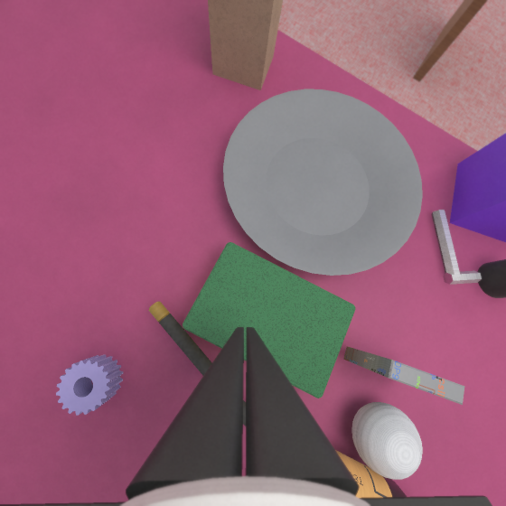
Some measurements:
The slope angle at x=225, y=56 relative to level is 90 deg.
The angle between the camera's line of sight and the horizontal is 76 deg.
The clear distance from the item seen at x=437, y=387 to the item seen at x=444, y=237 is 3.1 in.
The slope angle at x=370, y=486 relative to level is 53 deg.
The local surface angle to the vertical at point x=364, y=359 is 0 deg.
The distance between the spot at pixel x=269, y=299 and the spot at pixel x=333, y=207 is 4.0 in.
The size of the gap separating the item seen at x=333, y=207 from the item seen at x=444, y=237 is 1.1 in.
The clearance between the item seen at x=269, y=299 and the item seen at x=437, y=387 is 0.6 in.
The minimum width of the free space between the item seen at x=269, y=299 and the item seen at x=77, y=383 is 2.1 in.
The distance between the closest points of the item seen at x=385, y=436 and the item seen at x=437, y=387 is 0.7 in.
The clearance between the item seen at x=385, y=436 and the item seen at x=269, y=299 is 1.2 in.
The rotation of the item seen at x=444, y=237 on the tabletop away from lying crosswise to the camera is 86 deg.
